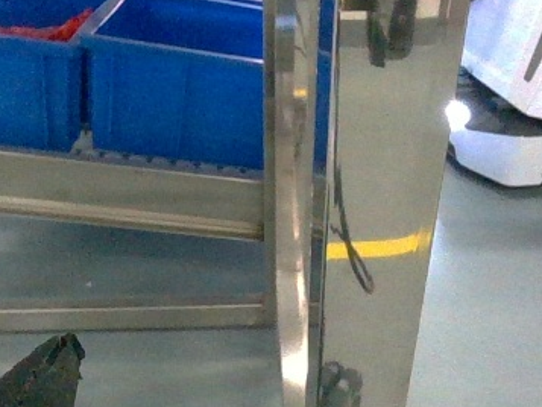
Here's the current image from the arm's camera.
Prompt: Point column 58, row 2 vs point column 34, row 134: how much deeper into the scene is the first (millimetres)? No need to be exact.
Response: 205 mm.

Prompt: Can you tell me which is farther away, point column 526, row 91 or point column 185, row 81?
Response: Point column 526, row 91.

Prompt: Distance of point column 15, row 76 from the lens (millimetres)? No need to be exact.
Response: 843 mm.

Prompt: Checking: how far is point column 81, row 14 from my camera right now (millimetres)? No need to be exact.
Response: 1091 mm.

